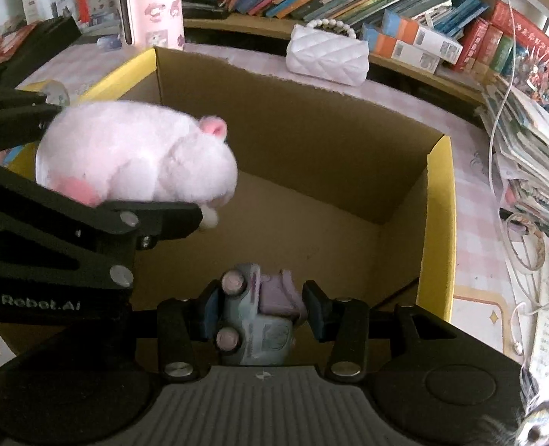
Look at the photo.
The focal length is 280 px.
The spot at column 406, row 367 vs the spot at column 147, row 262: is the first one nearer the camera? Return a boolean.
Answer: true
The spot at column 347, row 271 vs the spot at column 208, row 130: is the first one nearer the camera? Return a boolean.
Answer: false
The spot at column 58, row 25 vs the spot at column 138, row 75: is the first one nearer the camera? Return a boolean.
Answer: false
